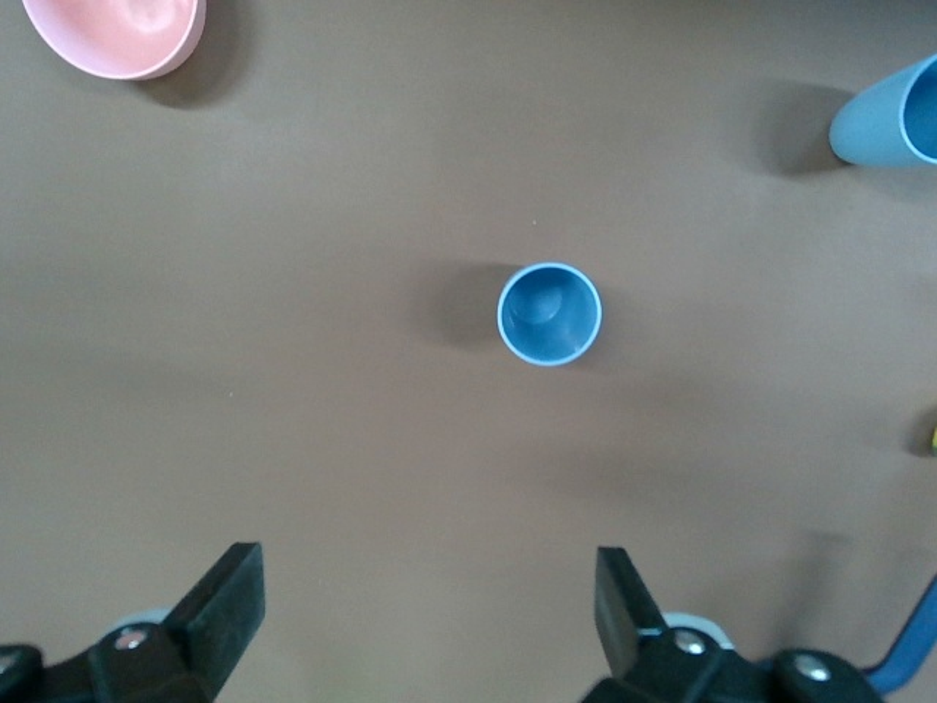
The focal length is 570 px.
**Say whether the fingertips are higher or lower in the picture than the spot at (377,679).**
higher

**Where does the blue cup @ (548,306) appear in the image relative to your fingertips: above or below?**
above

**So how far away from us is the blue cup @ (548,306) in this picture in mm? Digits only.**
528

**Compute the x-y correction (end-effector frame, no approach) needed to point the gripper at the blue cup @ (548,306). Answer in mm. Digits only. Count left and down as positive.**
-85, -61

